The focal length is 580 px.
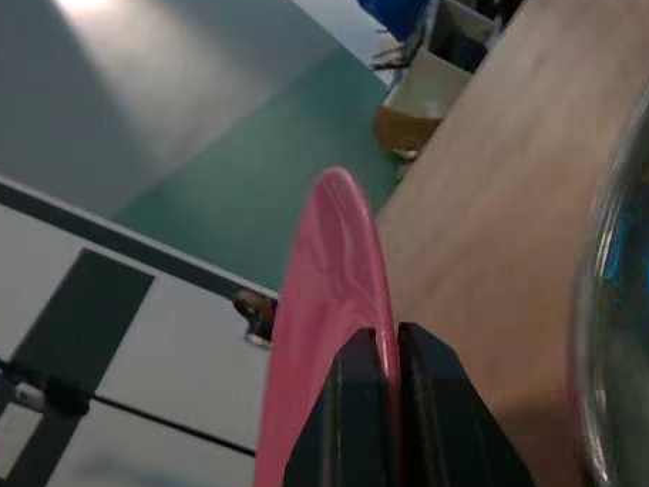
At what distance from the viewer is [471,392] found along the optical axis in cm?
8.1

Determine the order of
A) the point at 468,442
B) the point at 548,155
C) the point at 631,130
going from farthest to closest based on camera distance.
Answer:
1. the point at 548,155
2. the point at 631,130
3. the point at 468,442

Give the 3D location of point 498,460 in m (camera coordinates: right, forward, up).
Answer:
(0.022, 0.071, -0.027)

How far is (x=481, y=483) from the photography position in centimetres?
6.7

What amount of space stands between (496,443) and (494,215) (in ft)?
1.012

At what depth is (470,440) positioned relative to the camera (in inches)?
2.85

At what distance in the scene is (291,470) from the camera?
0.074 metres

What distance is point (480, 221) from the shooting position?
0.388m

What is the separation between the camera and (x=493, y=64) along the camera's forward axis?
582 millimetres

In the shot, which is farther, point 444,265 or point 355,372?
point 444,265

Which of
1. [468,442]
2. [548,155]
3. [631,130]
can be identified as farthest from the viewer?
[548,155]

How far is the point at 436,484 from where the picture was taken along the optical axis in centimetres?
6.6

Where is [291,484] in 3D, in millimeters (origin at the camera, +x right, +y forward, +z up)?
(-4, 72, -31)

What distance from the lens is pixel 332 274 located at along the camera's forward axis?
0.184 metres

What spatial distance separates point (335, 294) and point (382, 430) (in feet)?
0.356

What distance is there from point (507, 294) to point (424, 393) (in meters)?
0.223

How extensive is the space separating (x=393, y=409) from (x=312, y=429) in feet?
0.039

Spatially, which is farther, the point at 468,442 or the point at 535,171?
the point at 535,171

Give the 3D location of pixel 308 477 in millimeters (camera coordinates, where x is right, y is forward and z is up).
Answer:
(-2, 70, -29)

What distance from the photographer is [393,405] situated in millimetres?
81

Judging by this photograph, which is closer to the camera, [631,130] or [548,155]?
[631,130]
